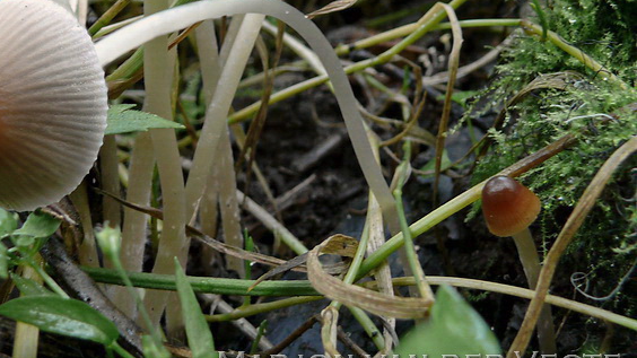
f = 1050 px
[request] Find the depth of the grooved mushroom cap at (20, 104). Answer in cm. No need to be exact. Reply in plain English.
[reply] The grooved mushroom cap at (20, 104) sits about 11 centimeters away.
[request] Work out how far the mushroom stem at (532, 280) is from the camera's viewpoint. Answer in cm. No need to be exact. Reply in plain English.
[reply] I'd estimate 13 centimeters.
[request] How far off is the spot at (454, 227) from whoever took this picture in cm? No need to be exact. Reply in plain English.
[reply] Depth: 16 centimeters.
